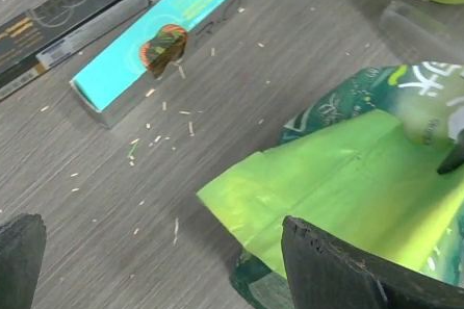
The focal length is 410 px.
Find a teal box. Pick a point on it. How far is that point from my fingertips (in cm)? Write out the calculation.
Where the fingertips would meet: pixel (162, 225), depth ≈ 14.9 cm
Teal box: pixel (113, 83), depth ≈ 34.3 cm
Ahead = object depth − fingertip depth = 34.3 − 14.9 = 19.4 cm
Right of the fingertips ≈ -4.5 cm
Down from the fingertips ≈ -9.5 cm
Straight-line distance = √(ahead² + right² + down²) = √(19.4² + (-4.5)² + (-9.5)²) = 22.1 cm
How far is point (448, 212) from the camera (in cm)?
16.8
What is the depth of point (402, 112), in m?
0.237
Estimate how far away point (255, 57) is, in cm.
39.4
